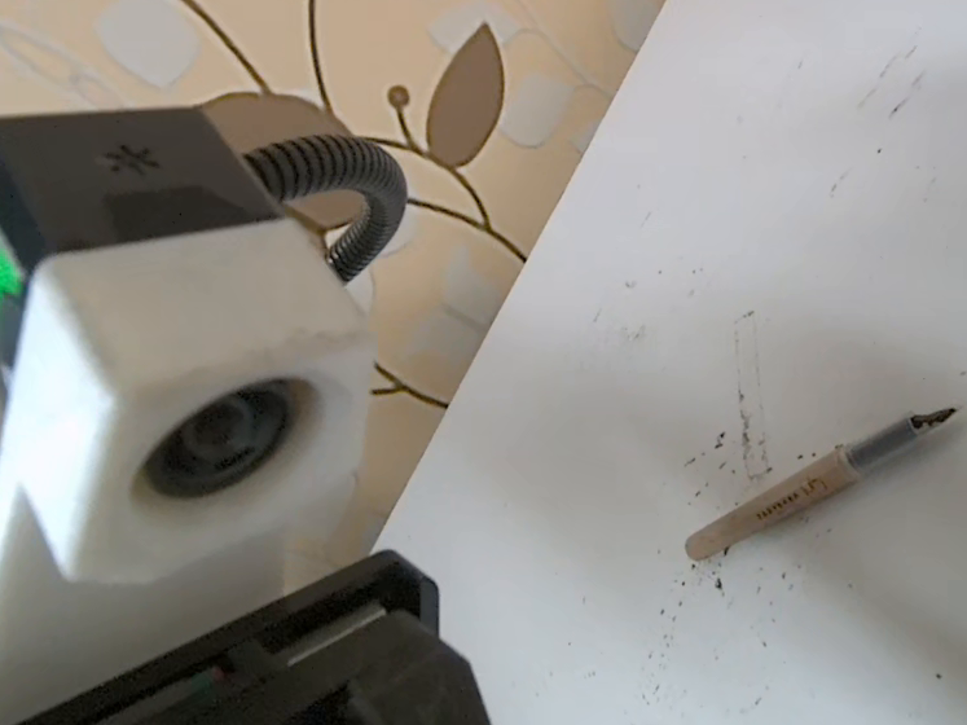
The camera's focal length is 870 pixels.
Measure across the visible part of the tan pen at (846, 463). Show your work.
Physical size ≈ 11.2 cm
Opposite edges: (691, 559), (933, 411)
Size in the image = √((933 - 691)² + (559 - 411)²) = 284 px
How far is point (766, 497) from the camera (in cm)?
33.3
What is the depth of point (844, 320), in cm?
35.8
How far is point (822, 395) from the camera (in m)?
0.35
